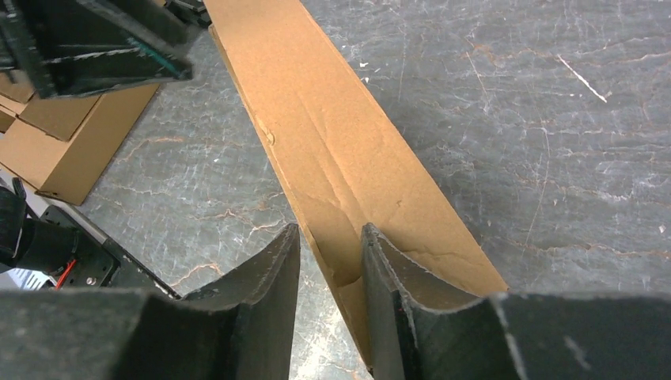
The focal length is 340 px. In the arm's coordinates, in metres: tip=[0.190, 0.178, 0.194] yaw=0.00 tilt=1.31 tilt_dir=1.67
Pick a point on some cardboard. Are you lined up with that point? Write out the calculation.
Cardboard: at (355, 178)
Going straight down, the gripper lands at: (334, 232)
Gap right in the picture ≈ 0.010 m
Gap up in the picture ≈ 0.027 m
Picture right, in the arm's axes = (cos(yaw), sin(yaw)) = (cos(0.00), sin(0.00)) = (1.000, 0.000)
Picture up, in the arm's axes = (-sin(yaw), cos(yaw)) = (0.000, 1.000)
Move = gap right × picture right + gap up × picture up = 0.010 × (1.000, 0.000) + 0.027 × (0.000, 1.000) = (0.010, 0.027) m
Goal = tip + move = (0.190, 0.178) + (0.010, 0.027) = (0.200, 0.205) m
Length of the move = √(0.010² + 0.027²) = 0.029 m
Lined up (within 0.02 m)? 0.029 ≥ 0.02, so no
